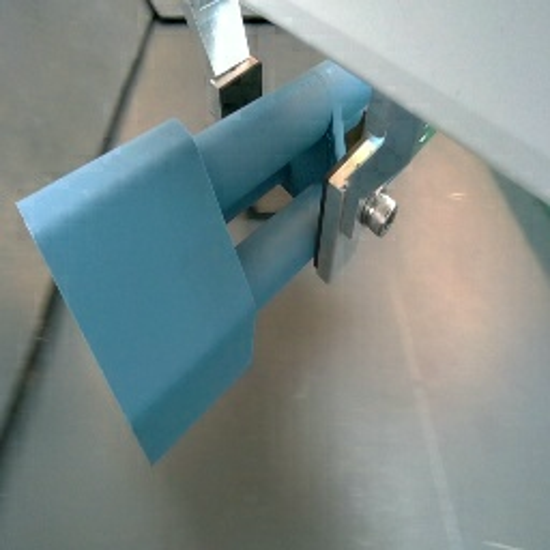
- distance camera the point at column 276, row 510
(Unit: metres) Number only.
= 0.180
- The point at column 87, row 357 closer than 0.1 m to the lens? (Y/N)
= N
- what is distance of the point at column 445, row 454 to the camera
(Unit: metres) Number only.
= 0.193
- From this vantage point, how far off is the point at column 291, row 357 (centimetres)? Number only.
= 22.3
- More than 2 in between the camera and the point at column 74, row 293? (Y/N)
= Y
